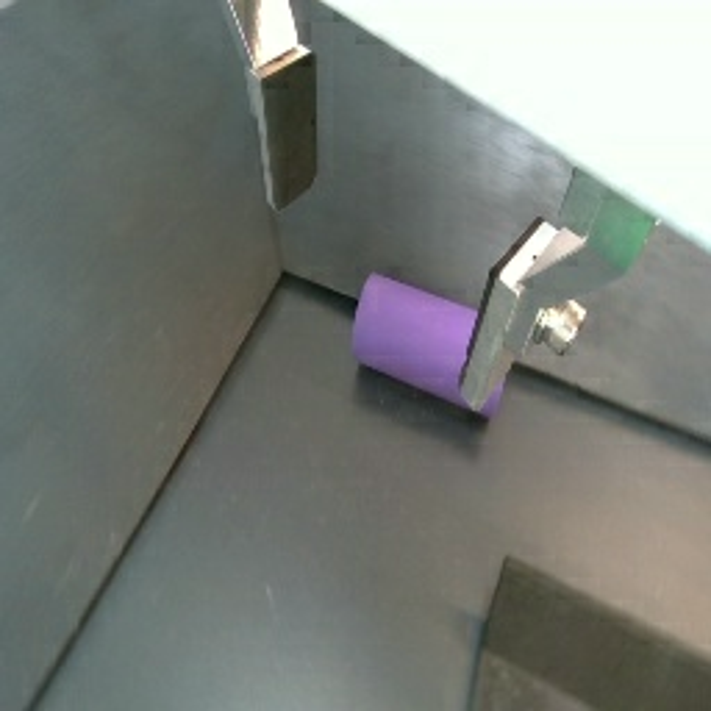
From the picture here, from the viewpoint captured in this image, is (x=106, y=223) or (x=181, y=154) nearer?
(x=106, y=223)

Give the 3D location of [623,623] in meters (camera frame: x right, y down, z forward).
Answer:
(0.132, 0.095, 0.205)

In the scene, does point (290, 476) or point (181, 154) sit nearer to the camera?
point (290, 476)

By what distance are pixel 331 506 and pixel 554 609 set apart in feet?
0.427

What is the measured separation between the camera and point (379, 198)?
33.4 centimetres

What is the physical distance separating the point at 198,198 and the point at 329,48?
13.6cm

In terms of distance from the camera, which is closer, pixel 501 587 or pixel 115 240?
pixel 501 587

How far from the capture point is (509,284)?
0.356ft

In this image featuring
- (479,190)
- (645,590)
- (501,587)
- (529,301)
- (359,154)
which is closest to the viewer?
(529,301)

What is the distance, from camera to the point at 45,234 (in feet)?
0.819

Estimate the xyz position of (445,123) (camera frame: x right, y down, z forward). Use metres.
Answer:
(0.072, -0.129, 0.316)

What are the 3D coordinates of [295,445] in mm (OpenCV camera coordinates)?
(-35, 45, 297)

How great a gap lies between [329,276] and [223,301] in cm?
8.4

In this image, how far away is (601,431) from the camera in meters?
0.294

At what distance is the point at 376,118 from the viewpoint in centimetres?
33.2

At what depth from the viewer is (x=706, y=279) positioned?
27.4cm

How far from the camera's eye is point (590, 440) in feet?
0.956

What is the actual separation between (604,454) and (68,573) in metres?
0.332

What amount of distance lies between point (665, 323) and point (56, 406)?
0.376 metres

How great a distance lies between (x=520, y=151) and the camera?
0.991 ft

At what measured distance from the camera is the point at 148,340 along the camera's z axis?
11.11 inches

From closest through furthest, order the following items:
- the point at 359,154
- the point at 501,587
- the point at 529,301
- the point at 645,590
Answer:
the point at 529,301, the point at 501,587, the point at 645,590, the point at 359,154

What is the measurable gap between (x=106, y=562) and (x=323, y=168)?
25.6 centimetres
